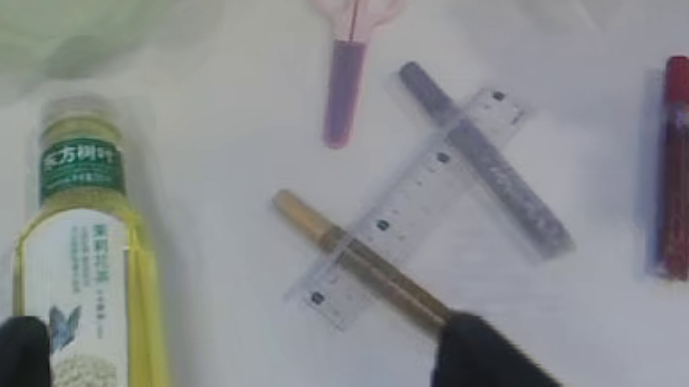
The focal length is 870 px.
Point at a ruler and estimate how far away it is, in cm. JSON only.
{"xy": [434, 178], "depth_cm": 43.9}
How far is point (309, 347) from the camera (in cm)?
40.3
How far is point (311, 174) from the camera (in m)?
0.454
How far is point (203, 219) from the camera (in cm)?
44.3
